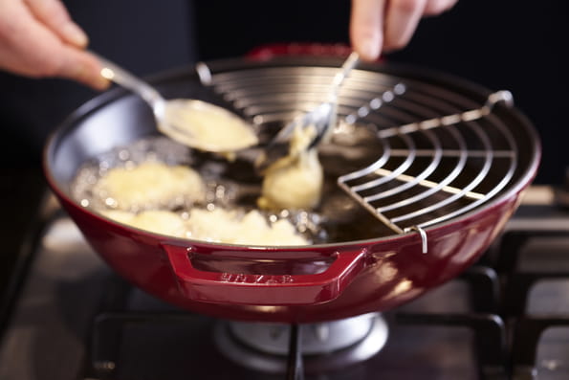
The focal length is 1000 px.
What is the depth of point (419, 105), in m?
0.742
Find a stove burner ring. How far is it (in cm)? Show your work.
Pixel: (314, 344)
Edges: (218, 347), (386, 340)
Size in pixels = √((386 − 218)² + (347 − 340)²) = 168 px
Actual size ≈ 10.7 cm
Depth = focal length × actual size ÷ size in pixels = 1000 × 10.7 ÷ 168 = 63.7 cm
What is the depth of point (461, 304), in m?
0.681
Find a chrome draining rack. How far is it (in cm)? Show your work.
Pixel: (407, 133)
Edges: (201, 64), (511, 179)
Size in pixels = √((511 − 201)² + (179 − 64)²) = 331 px
Actual size ≈ 23.0 cm
Depth = focal length × actual size ÷ size in pixels = 1000 × 23.0 ÷ 331 = 69.5 cm
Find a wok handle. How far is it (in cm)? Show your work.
Pixel: (264, 283)
Edges: (176, 279), (350, 281)
Size in pixels = √((350 − 176)² + (281 − 279)²) = 174 px
Actual size ≈ 8.9 cm
Depth = focal length × actual size ÷ size in pixels = 1000 × 8.9 ÷ 174 = 51.1 cm
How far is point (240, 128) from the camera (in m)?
0.719
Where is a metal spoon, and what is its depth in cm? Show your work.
Pixel: (187, 116)
Edges: (96, 55), (249, 146)
Size in pixels = √((249 − 96)² + (146 − 55)²) = 178 px
Actual size ≈ 12.8 cm
Depth = focal length × actual size ÷ size in pixels = 1000 × 12.8 ÷ 178 = 71.9 cm
